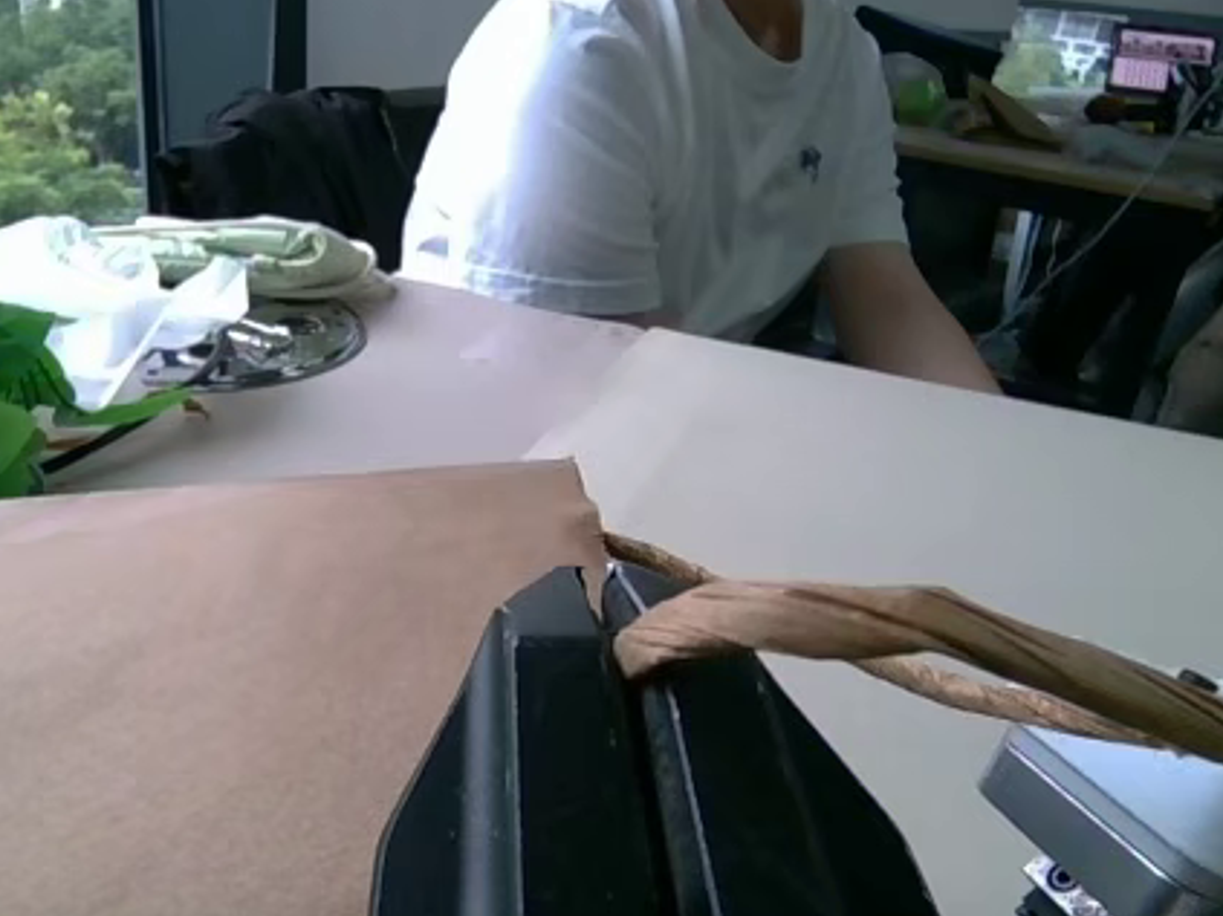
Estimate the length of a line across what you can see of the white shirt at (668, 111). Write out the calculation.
Real size ~ 36.7 cm
Endpoints: (459, 59), (894, 168)
Size in the image = sqrt((894 - 459)**2 + (168 - 59)**2) = 448 px
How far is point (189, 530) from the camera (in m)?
0.195
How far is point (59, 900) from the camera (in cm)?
13.2
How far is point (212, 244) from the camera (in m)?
0.675
